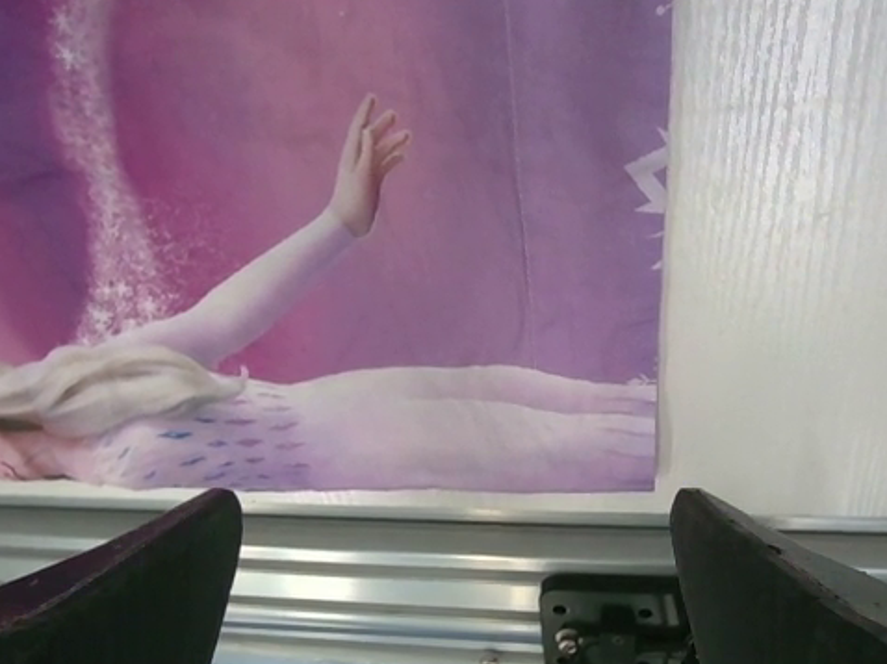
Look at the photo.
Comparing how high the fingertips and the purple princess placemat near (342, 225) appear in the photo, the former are lower.
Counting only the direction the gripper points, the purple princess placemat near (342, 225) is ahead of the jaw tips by 13.2 cm.
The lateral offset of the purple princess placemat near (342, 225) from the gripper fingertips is 4.1 cm to the left.
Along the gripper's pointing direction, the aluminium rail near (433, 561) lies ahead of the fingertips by 9.0 cm.
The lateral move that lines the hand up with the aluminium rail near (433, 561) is 1.5 cm to the left.
